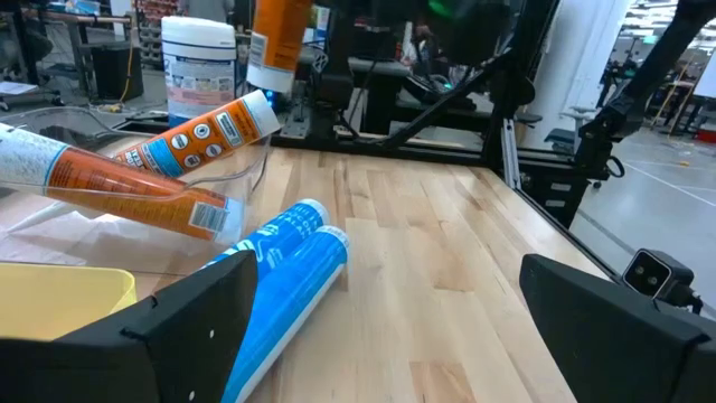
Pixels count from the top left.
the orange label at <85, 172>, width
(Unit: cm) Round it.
4 cm

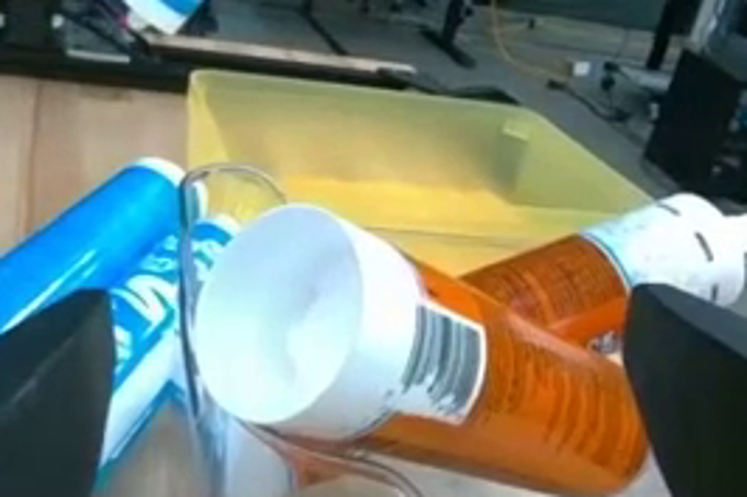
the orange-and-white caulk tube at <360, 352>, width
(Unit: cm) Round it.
4 cm

